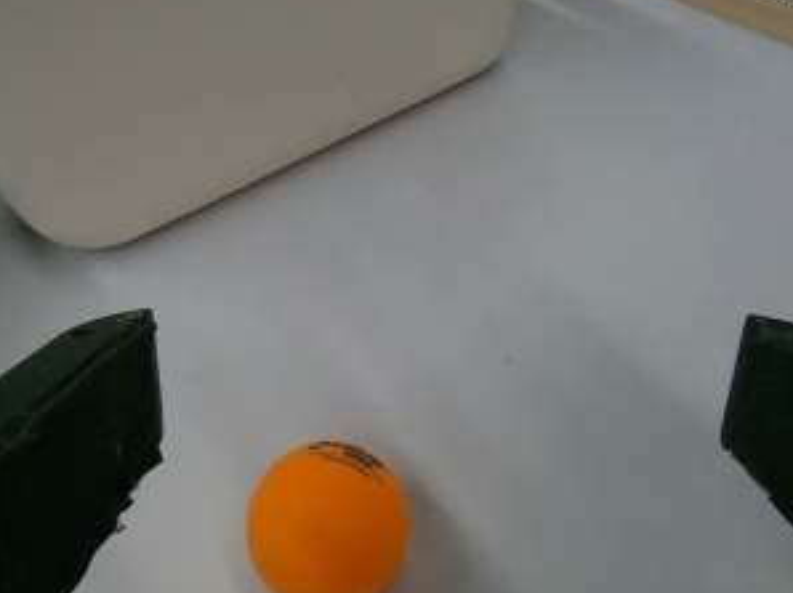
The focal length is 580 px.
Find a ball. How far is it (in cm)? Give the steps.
Location: (328, 522)
Opposite edges: (246, 522), (408, 522)
Apparent size = 408 - 246 = 162 px
Real size ≈ 3.9 cm
Depth = focal length · real size / apparent size = 580 · 3.9 / 162 = 14.0 cm
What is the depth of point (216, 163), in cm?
22.9
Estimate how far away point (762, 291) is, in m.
0.203
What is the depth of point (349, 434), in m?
0.181
